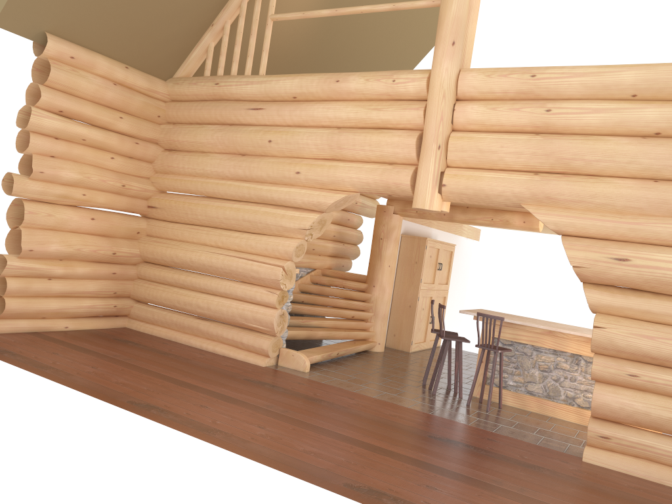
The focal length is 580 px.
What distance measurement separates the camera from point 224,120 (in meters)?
9.65

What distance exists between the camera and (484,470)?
5660 mm

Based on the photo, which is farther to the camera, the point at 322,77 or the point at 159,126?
the point at 159,126

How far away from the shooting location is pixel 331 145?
845 cm

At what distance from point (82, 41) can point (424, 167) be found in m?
5.54

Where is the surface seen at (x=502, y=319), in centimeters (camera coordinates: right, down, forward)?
(227, 92, 796)

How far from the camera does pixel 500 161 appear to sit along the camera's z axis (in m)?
7.24

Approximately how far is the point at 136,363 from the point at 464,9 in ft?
20.9

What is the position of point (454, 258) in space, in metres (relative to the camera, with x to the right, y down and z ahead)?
(3.15, 0.18, 15.46)

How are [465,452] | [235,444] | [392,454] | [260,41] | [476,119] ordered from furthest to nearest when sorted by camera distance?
1. [260,41]
2. [476,119]
3. [465,452]
4. [392,454]
5. [235,444]

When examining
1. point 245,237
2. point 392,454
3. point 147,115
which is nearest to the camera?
point 392,454

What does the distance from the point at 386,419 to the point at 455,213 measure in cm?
507

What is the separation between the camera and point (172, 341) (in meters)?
9.60

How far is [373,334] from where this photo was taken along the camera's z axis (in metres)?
11.5

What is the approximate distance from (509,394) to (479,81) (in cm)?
449

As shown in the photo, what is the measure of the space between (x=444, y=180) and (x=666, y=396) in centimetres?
350

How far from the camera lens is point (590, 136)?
22.2ft

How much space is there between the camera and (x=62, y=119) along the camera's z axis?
8.64 metres

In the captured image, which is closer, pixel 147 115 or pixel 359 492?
pixel 359 492

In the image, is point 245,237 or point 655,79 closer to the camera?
point 655,79

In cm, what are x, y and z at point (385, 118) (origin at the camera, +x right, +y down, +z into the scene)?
(69, -186, 809)

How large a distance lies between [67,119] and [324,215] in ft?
13.5

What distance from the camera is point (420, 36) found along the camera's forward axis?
45.0 ft
